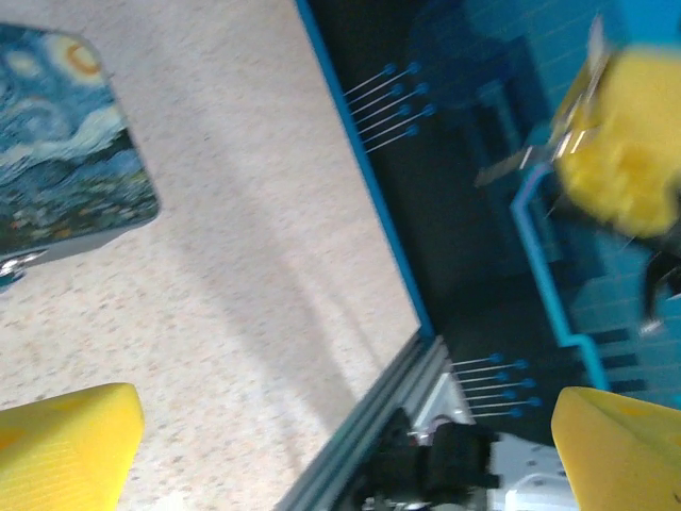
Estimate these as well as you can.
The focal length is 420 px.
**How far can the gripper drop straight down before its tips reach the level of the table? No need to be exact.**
Approximately 0.26m.

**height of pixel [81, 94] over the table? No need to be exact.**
Approximately 0.08m.

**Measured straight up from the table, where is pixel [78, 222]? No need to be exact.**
Approximately 0.07m.

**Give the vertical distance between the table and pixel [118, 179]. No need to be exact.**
Approximately 0.08m.

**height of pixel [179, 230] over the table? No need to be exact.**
Approximately 0.00m.

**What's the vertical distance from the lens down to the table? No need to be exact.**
Approximately 0.32m.

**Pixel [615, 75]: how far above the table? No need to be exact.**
Approximately 0.33m.

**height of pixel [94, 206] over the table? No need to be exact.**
Approximately 0.07m.

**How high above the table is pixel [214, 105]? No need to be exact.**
Approximately 0.00m.

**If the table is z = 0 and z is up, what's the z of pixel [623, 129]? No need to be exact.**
Approximately 0.33m.

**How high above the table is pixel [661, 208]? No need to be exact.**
Approximately 0.33m.

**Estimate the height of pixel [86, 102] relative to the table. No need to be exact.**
Approximately 0.08m.

